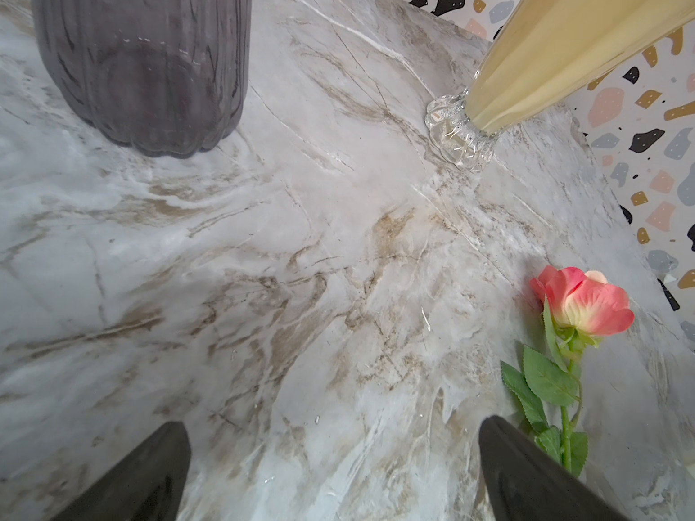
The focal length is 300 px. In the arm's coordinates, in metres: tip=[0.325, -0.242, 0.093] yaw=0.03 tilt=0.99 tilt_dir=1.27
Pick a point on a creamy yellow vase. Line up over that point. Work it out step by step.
Creamy yellow vase: at (576, 27)
Spot straight below the gripper: (264, 427)
Gap right in the picture: about 0.166 m
Gap up in the picture: about 0.238 m
Picture right, in the arm's axes = (cos(yaw), sin(yaw)) = (cos(0.03), sin(0.03)) = (1.000, 0.030)
Picture up, in the arm's axes = (-sin(yaw), cos(yaw)) = (-0.030, 1.000)
Move = gap right * picture right + gap up * picture up = 0.166 * (1.000, 0.030) + 0.238 * (-0.030, 1.000) = (0.159, 0.243) m
Target = tip + move = (0.325, -0.242) + (0.159, 0.243) = (0.484, 0.001) m
Length of the move = sqrt(0.159^2 + 0.243^2) = 0.290 m
Lined up before the move (within 0.02 m)? 0.290 >= 0.02, so no
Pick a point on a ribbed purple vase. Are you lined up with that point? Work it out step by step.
Ribbed purple vase: at (144, 45)
Spot straight below the gripper: (264, 427)
Gap right in the picture: about -0.084 m
Gap up in the picture: about 0.142 m
Picture right, in the arm's axes = (cos(yaw), sin(yaw)) = (cos(0.03), sin(0.03)) = (1.000, 0.030)
Picture up, in the arm's axes = (-sin(yaw), cos(yaw)) = (-0.030, 1.000)
Move = gap right * picture right + gap up * picture up = -0.084 * (1.000, 0.030) + 0.142 * (-0.030, 1.000) = (-0.088, 0.139) m
Target = tip + move = (0.325, -0.242) + (-0.088, 0.139) = (0.237, -0.103) m
Length of the move = sqrt((-0.088)^2 + 0.139^2) = 0.165 m
Lined up (within 0.02 m)? 0.165 >= 0.02, so no
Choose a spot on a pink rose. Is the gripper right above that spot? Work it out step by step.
Pink rose: at (588, 304)
Spot straight below the gripper: (264, 427)
Gap right in the picture: about 0.271 m
Gap up in the picture: about 0.088 m
Picture right, in the arm's axes = (cos(yaw), sin(yaw)) = (cos(0.03), sin(0.03)) = (1.000, 0.030)
Picture up, in the arm's axes = (-sin(yaw), cos(yaw)) = (-0.030, 1.000)
Move = gap right * picture right + gap up * picture up = 0.271 * (1.000, 0.030) + 0.088 * (-0.030, 1.000) = (0.268, 0.096) m
Target = tip + move = (0.325, -0.242) + (0.268, 0.096) = (0.593, -0.146) m
Length of the move = sqrt(0.268^2 + 0.096^2) = 0.285 m
Lined up (within 0.02 m)? 0.285 >= 0.02, so no
